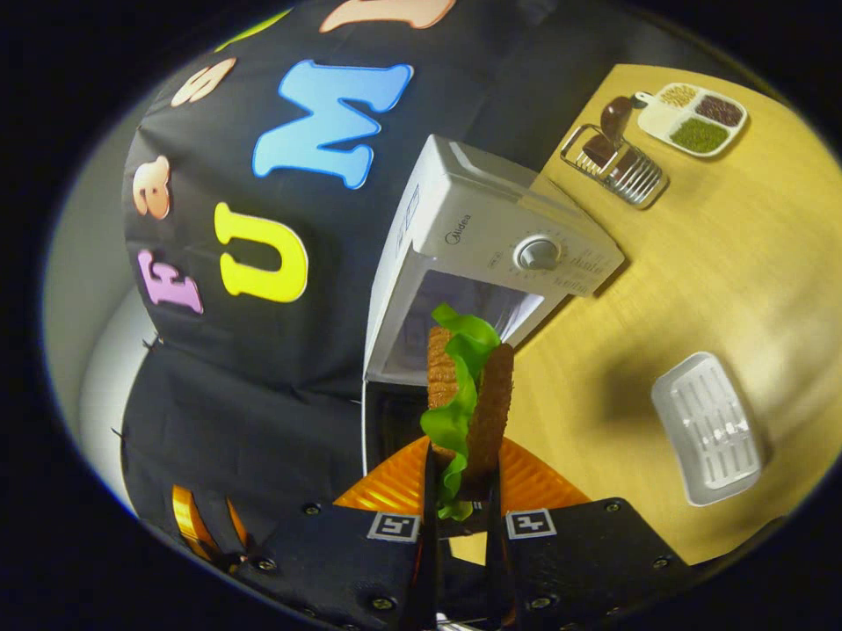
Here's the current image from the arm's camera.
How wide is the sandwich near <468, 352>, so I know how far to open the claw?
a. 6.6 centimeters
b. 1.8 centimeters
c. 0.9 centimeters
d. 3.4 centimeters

d.

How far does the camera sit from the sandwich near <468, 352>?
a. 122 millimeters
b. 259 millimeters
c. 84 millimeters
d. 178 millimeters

a.

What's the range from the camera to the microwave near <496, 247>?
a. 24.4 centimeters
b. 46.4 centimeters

a.

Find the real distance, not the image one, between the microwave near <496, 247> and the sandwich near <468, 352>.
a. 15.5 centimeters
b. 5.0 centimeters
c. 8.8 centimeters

a.

